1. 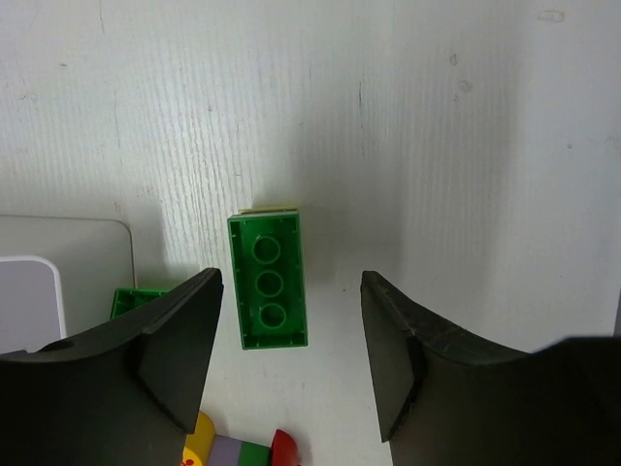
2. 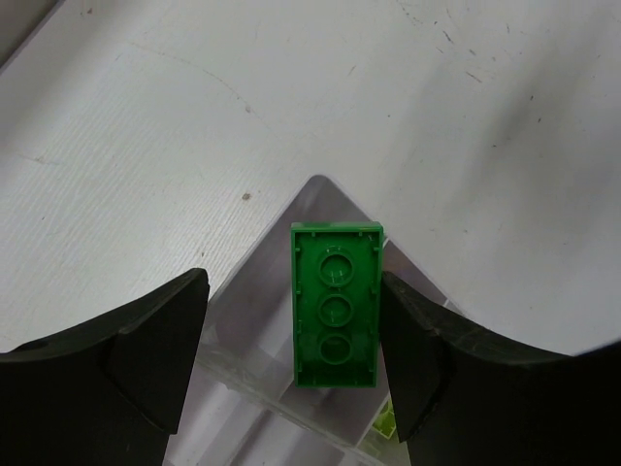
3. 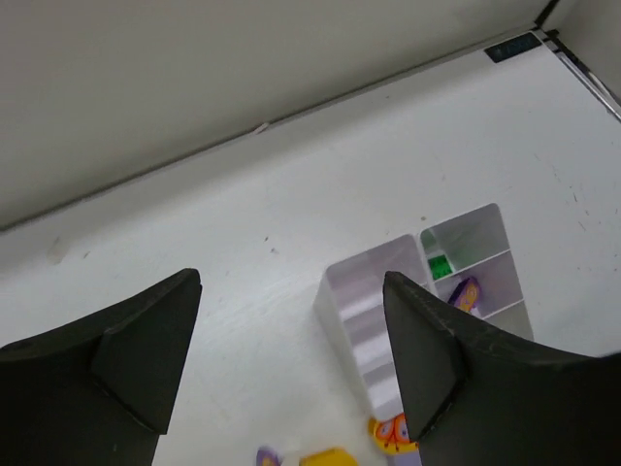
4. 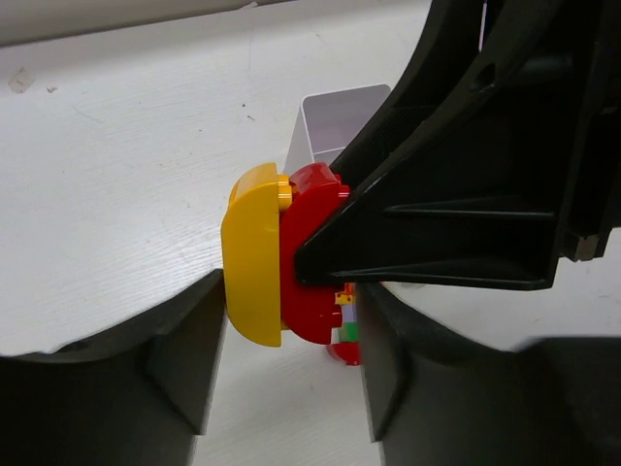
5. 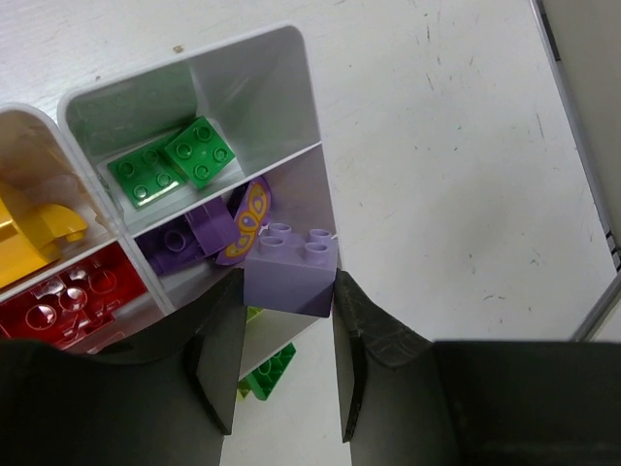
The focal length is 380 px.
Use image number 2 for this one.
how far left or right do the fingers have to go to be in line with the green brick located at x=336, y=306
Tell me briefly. 1.7 centimeters right, more or less.
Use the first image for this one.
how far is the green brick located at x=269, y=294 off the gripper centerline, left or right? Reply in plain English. 1.0 centimeters left to line up with the green brick located at x=269, y=294.
